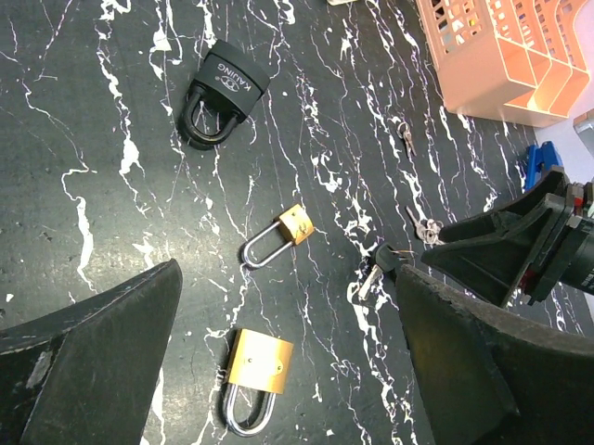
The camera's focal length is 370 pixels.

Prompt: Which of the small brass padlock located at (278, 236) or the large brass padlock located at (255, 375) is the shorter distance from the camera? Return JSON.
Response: {"value": "large brass padlock"}

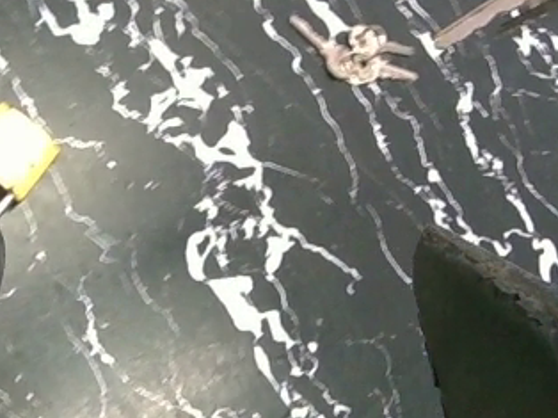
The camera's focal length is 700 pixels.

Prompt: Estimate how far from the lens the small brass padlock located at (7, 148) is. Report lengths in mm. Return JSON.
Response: {"value_mm": 247}

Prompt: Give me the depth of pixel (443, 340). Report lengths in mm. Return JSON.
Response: {"value_mm": 135}

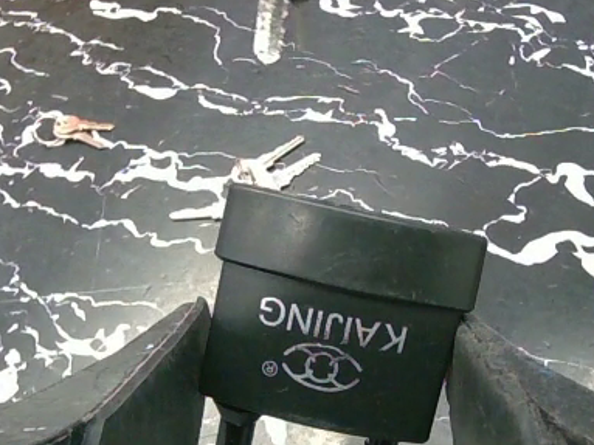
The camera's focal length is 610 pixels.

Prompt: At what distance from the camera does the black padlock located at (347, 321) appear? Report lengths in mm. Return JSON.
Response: {"value_mm": 122}

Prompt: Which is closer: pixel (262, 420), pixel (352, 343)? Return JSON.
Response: {"value": "pixel (352, 343)"}

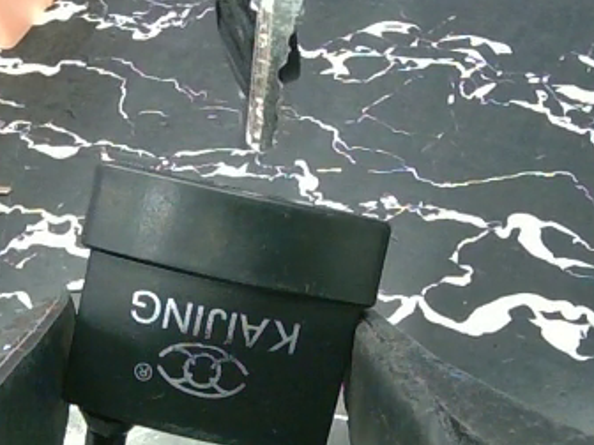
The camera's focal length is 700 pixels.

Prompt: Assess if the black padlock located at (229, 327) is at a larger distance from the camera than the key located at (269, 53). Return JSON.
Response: {"value": false}

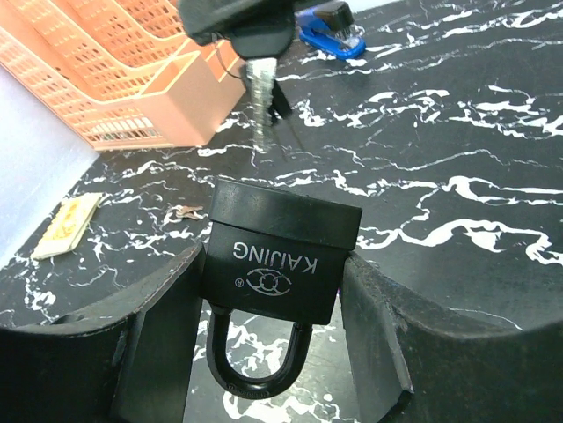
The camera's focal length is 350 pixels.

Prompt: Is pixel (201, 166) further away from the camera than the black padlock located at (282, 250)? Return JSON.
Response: {"value": true}

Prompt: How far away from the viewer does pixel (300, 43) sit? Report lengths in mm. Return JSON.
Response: {"value_mm": 536}

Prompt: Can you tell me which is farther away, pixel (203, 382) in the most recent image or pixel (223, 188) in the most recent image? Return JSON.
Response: {"value": "pixel (223, 188) in the most recent image"}

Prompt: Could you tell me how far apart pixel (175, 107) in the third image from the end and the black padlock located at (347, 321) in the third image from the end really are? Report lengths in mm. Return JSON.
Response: {"value_mm": 266}

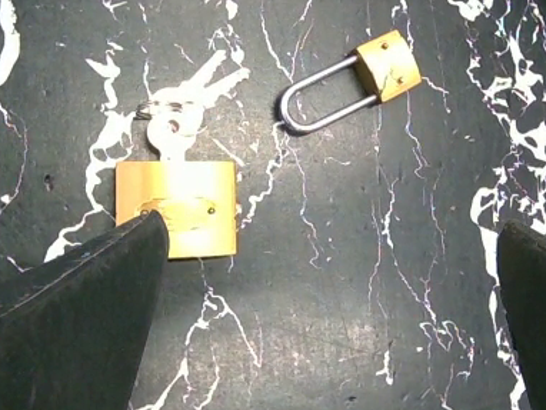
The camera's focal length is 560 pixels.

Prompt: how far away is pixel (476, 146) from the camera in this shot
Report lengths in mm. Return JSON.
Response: {"value_mm": 288}

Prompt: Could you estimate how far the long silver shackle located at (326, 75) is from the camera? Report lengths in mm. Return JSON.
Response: {"value_mm": 259}

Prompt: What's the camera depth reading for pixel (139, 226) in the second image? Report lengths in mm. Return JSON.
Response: {"value_mm": 283}

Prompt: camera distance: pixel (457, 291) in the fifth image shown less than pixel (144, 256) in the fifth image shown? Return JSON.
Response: {"value": true}

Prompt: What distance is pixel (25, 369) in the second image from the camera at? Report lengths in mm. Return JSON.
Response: {"value_mm": 248}

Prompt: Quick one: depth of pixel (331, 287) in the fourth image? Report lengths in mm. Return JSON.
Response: {"value_mm": 123}

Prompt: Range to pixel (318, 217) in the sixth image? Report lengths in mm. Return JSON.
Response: {"value_mm": 263}

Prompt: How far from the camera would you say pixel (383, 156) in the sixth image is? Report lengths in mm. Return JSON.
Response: {"value_mm": 273}

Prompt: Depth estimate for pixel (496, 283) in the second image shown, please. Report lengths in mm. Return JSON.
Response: {"value_mm": 112}

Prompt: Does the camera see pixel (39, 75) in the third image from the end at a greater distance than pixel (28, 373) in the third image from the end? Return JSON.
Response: {"value": true}

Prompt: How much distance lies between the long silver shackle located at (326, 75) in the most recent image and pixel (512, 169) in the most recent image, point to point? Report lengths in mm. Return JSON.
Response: {"value_mm": 119}

